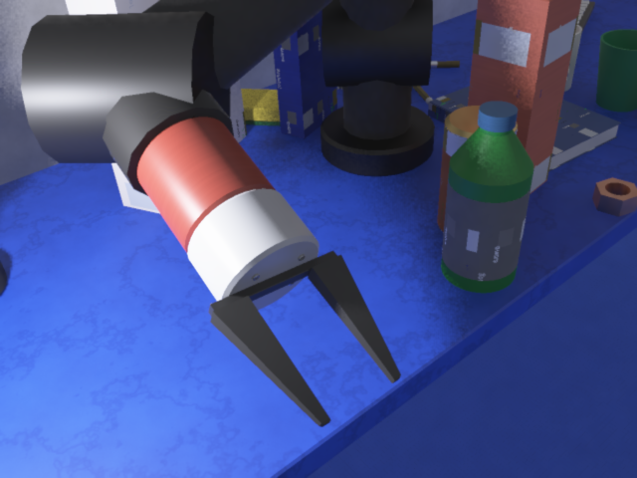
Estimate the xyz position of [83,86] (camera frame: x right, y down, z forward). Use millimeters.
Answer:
(-154, -100, 419)

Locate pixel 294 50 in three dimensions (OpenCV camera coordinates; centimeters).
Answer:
(-2.9, -22.6, 76.7)

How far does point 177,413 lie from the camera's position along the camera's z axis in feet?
1.621

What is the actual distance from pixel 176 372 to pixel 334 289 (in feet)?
0.649

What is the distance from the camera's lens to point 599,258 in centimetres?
182.6

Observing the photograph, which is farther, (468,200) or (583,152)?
(583,152)

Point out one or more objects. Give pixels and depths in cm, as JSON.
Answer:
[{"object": "cup", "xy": [617, 71], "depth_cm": 81.6}, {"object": "nut", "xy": [615, 197], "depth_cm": 65.8}, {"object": "bottle", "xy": [487, 203], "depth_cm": 52.6}]

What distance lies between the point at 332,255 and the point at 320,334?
0.513ft

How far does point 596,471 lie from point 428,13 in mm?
1049

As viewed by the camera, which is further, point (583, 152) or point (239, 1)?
point (583, 152)

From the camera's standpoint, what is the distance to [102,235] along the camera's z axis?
687 mm

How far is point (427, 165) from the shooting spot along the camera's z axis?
76.7 centimetres

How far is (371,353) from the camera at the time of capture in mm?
381

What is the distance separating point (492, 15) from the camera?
606mm

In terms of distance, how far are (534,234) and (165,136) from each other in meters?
0.403

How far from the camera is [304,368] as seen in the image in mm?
523

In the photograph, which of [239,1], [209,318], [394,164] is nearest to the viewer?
[239,1]

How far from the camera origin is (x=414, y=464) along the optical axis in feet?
4.371
